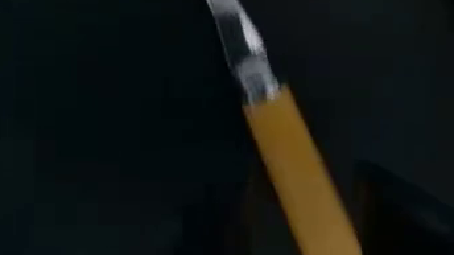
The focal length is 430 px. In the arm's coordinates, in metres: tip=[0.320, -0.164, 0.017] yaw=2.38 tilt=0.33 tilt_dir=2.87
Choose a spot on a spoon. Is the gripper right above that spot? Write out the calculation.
Spoon: at (242, 64)
Where the gripper would land: (288, 162)
Gap right in the image: about -0.012 m
Gap up in the image: about 0.029 m
Image right, in the arm's axes = (cos(yaw), sin(yaw)) = (cos(2.38), sin(2.38)) = (-0.724, 0.690)
Image up, in the arm's axes = (-sin(yaw), cos(yaw)) = (-0.690, -0.724)
Move = gap right * image right + gap up * image up = -0.012 * (-0.724, 0.690) + 0.029 * (-0.690, -0.724) = (-0.011, -0.029) m
New position = tip + move = (0.320, -0.164) + (-0.011, -0.029) = (0.309, -0.193) m
Length of the move = sqrt((-0.011)^2 + (-0.029)^2) = 0.031 m
Lined up (within 0.02 m)? 0.031 >= 0.02, so no
